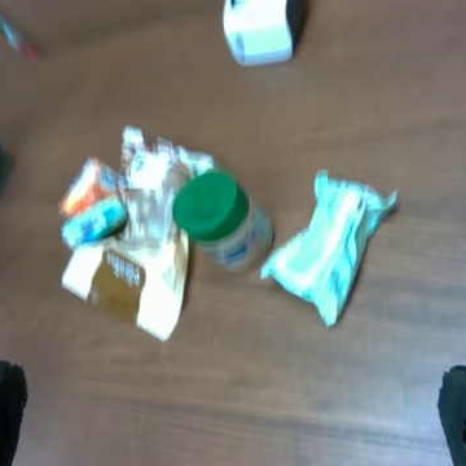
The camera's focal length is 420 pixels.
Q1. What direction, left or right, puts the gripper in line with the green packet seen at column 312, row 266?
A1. right

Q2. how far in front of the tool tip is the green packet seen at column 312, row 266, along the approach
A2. 0.237 m

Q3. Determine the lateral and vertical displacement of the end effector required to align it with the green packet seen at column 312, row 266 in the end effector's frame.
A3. right 0.058 m; down 0.101 m

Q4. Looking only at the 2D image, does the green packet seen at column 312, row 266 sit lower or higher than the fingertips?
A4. higher

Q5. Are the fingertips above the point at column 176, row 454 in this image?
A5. yes

